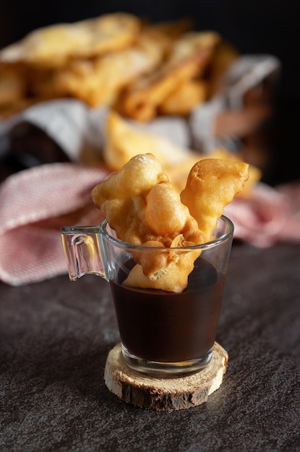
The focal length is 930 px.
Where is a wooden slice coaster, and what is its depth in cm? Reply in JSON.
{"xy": [163, 387], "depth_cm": 46.3}
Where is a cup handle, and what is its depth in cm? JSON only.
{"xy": [83, 251], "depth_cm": 48.0}
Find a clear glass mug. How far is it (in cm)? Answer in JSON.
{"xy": [152, 310], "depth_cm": 45.7}
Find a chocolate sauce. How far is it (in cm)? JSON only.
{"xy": [171, 317], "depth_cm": 45.8}
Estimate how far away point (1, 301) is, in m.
0.620
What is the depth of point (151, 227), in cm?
45.0
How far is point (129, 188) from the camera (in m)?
0.455
